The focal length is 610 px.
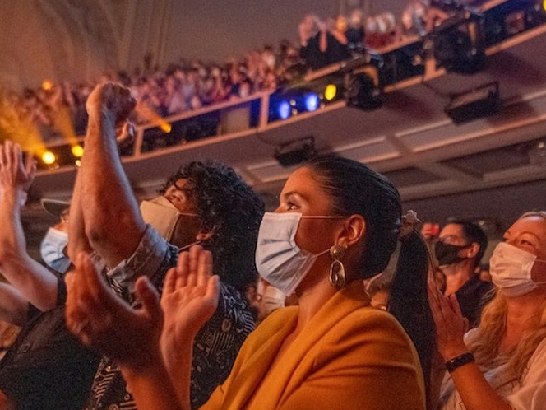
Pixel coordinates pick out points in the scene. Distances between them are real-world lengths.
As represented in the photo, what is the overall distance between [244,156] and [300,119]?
1.18 m

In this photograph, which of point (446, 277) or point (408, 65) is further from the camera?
point (408, 65)

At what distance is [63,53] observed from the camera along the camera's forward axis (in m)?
12.3

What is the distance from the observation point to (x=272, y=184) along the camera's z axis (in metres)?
7.04

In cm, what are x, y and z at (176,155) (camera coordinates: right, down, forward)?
(-113, -59, 734)

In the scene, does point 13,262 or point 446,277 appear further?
point 446,277

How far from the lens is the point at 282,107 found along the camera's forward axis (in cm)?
643

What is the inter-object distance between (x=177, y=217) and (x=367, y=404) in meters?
0.94

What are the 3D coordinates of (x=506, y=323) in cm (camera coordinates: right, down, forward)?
(77, 39, 197)

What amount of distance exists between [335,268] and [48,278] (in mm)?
1224

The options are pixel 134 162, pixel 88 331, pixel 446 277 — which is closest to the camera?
pixel 88 331

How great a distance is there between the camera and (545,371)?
1.62 metres

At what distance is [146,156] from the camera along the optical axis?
7523mm

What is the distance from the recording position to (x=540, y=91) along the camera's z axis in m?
4.74

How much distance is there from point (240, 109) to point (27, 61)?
714 centimetres

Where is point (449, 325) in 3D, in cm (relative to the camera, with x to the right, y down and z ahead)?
(49, 34, 167)

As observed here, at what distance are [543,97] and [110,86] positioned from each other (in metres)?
4.08

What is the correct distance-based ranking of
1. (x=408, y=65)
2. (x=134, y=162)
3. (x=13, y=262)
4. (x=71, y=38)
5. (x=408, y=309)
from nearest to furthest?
(x=408, y=309) → (x=13, y=262) → (x=408, y=65) → (x=134, y=162) → (x=71, y=38)

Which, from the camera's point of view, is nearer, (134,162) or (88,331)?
(88,331)

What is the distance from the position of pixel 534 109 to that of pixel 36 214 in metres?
7.32

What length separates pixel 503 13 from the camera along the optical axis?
4648 millimetres

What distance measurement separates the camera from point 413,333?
1.52 m

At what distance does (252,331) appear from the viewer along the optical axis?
145 cm
